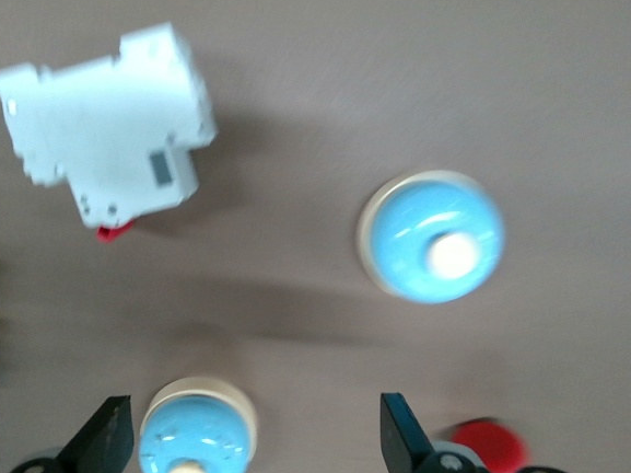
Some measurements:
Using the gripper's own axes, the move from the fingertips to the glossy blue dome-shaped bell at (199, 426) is 1 inch to the left, 1 inch down and 2 inches forward.
